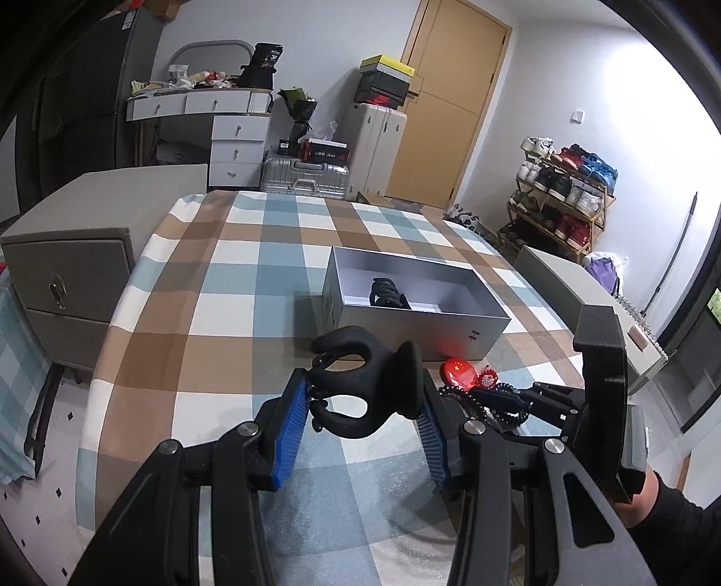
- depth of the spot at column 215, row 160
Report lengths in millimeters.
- Roughly 1339 mm.
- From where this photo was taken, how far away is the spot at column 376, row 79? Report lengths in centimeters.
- The spot at column 376, row 79 sits about 129.0 cm away.
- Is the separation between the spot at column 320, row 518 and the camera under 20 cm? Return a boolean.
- true
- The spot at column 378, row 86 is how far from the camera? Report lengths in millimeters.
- 1328 mm or so.
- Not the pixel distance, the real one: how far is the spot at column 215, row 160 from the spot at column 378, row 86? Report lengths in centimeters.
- My estimate is 111.2 cm.
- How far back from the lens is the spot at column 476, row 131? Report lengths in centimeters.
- 200.5 cm or so.
